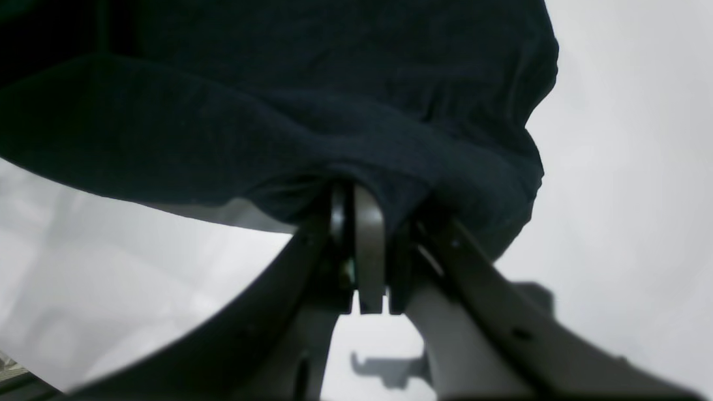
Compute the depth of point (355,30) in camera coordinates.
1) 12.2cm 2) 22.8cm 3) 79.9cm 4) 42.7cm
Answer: 2) 22.8cm
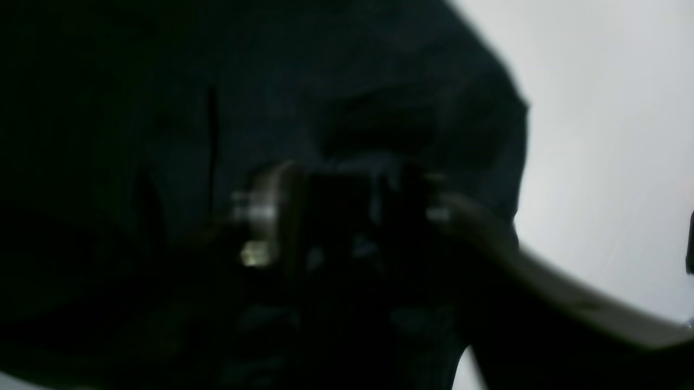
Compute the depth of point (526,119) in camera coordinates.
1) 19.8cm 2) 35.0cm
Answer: 1) 19.8cm
